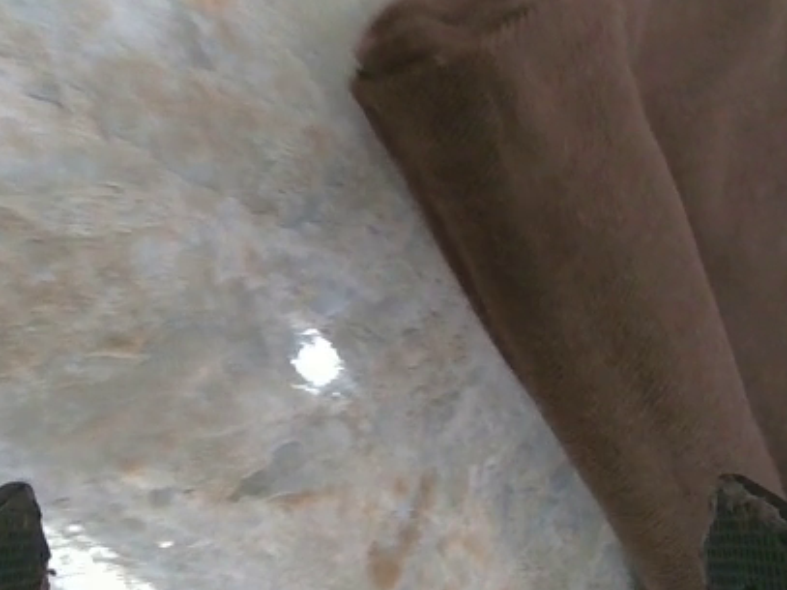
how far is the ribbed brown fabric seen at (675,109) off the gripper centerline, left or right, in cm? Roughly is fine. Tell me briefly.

About 8 centimeters right, I think.

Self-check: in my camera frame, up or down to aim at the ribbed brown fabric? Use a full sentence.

Shift up, then it points at the ribbed brown fabric.

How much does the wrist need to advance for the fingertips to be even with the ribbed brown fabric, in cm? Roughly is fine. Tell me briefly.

The ribbed brown fabric: 14 centimeters.

